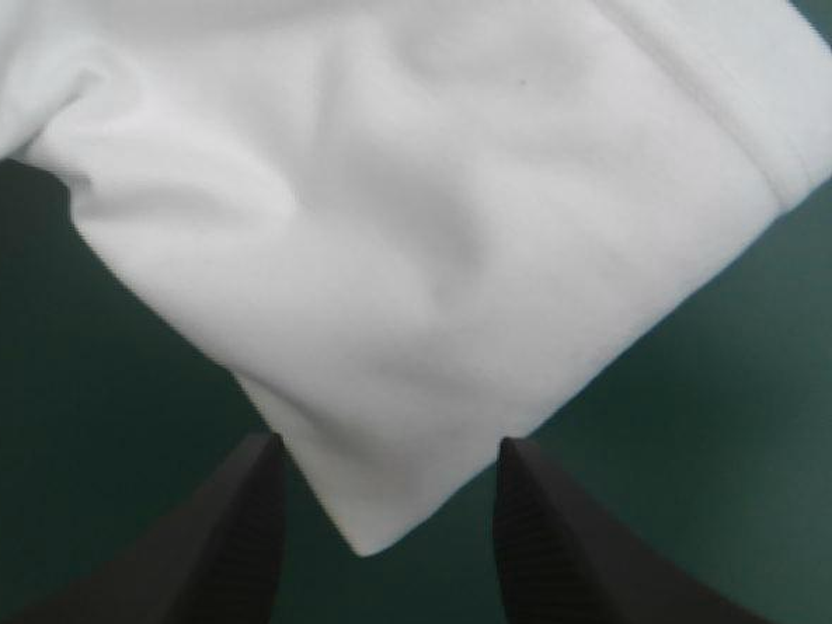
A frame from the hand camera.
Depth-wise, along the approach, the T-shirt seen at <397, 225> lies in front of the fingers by 0.046 metres.
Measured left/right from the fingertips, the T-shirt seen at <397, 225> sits 0.002 metres to the right.
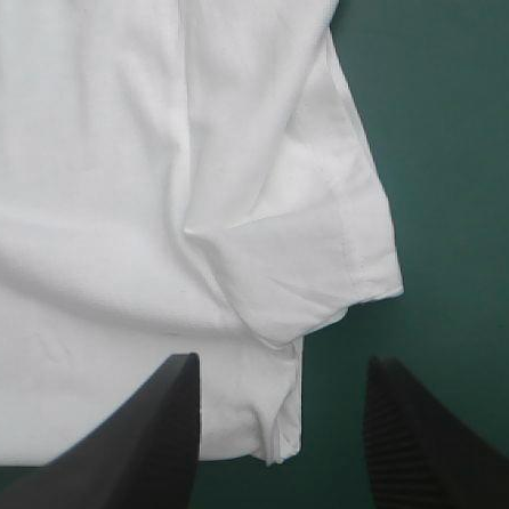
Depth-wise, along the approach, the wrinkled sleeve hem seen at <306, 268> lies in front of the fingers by 0.124 metres.
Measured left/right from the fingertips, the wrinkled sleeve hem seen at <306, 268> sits 0.012 metres to the right.
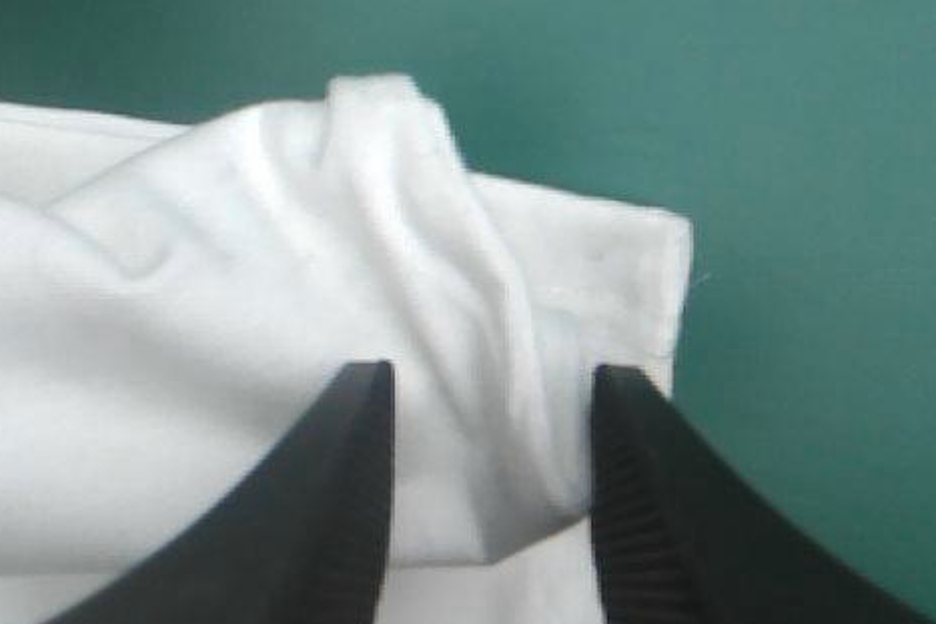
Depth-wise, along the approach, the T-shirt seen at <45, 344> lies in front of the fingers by 0.006 metres.
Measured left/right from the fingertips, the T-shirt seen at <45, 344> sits 0.056 metres to the left.
